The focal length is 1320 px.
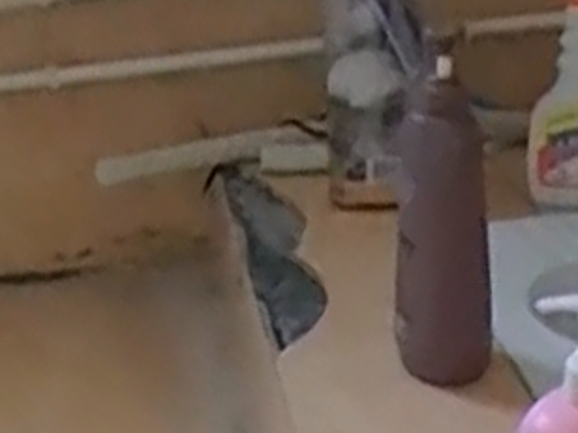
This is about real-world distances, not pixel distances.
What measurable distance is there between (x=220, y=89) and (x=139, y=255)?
0.761 ft

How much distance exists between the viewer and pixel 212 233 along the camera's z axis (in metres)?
1.633

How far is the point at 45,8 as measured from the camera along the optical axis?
4.787 ft

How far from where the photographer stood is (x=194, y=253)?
1624 millimetres

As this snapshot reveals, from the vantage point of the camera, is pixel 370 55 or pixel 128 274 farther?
pixel 128 274

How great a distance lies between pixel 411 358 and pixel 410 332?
2.0 centimetres

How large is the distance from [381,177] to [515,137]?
0.552 ft

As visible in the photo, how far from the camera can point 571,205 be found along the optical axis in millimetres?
1338

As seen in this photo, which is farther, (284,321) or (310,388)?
(284,321)

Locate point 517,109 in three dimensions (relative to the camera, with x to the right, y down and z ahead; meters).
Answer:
(0.232, -0.109, 1.385)

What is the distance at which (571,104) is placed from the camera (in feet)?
4.317

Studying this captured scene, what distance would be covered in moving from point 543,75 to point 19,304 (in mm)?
671

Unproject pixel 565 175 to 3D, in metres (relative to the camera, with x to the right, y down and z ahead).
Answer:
(0.271, -0.040, 1.332)

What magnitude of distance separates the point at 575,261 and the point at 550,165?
0.119 meters

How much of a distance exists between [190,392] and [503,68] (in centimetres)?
45.5

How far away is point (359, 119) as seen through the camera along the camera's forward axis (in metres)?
1.333

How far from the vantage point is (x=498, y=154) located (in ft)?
4.654

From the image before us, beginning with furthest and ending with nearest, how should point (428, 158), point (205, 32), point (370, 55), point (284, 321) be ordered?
1. point (205, 32)
2. point (370, 55)
3. point (284, 321)
4. point (428, 158)

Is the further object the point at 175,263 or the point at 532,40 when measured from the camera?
the point at 175,263

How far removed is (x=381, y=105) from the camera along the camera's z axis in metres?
1.329

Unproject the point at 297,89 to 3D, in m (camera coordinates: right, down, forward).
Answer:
(0.010, -0.167, 1.746)

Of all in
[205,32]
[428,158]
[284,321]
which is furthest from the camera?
[205,32]

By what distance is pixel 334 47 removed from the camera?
134.1 centimetres
